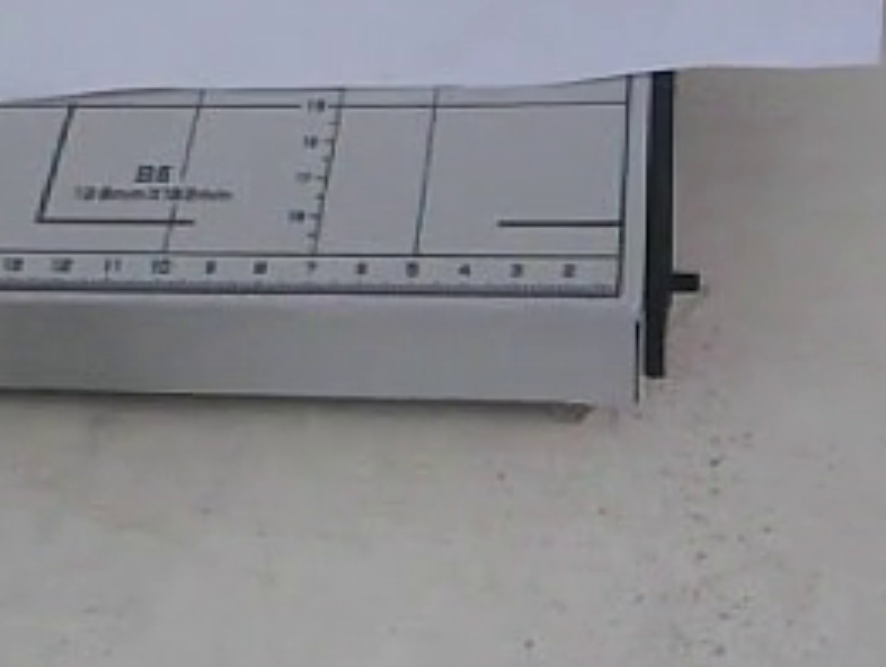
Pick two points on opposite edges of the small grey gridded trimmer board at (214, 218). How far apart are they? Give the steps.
Real span ≈ 6.3 cm
Edge pixels: (214, 93), (214, 391)
Span in pixels = 391 - 93 = 298 px
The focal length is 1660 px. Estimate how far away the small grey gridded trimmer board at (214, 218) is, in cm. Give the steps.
Distance = focal length × real span / span in pixels = 1660 × 6.3 / 298 = 35.1 cm
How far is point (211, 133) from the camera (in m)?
0.345
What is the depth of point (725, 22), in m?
0.345
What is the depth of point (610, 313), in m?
0.314
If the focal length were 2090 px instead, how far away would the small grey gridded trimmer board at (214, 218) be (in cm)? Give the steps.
Distance = focal length × real span / span in pixels = 2090 × 6.3 / 298 = 44.2 cm
